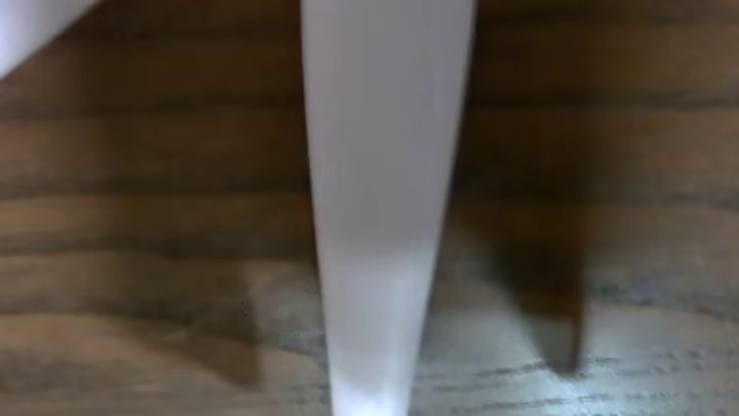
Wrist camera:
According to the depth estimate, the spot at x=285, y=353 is 4 inches from the camera.
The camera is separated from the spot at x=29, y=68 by 4 inches.
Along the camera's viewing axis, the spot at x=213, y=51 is 4 inches out.
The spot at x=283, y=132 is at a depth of 4 inches.
